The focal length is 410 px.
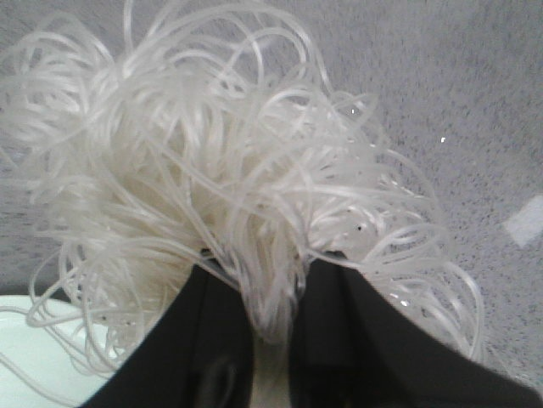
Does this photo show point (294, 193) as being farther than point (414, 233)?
No

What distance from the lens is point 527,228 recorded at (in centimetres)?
32.3

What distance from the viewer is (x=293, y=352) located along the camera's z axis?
92 mm

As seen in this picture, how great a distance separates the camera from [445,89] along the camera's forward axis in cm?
35.6

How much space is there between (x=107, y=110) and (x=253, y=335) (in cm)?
10.0

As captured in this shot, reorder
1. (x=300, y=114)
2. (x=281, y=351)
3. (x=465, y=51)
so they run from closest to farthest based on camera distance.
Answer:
(x=281, y=351)
(x=300, y=114)
(x=465, y=51)

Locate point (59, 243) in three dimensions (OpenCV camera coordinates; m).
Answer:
(-0.125, 0.034, 0.247)

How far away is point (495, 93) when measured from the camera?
14.36 inches

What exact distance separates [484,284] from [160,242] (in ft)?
0.855

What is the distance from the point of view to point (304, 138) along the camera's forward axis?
6.50 inches

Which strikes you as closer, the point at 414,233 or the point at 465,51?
the point at 414,233

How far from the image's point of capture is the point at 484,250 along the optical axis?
30.9 cm

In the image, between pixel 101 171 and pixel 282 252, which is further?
pixel 101 171

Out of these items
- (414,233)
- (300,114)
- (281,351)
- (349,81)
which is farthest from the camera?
(349,81)

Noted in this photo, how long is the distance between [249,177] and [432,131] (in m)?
0.250

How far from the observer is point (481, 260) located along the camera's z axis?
12.04 inches

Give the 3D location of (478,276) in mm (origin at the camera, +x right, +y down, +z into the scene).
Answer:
(148, 65, 301)

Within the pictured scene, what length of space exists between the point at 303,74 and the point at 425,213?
14.3 cm

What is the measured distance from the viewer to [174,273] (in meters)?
0.128

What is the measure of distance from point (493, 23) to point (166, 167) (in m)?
0.386

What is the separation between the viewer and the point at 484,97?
36.1 centimetres

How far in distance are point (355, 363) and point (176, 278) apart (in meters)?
0.067

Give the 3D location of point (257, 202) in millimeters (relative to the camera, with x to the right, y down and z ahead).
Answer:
(-4, 5, 121)
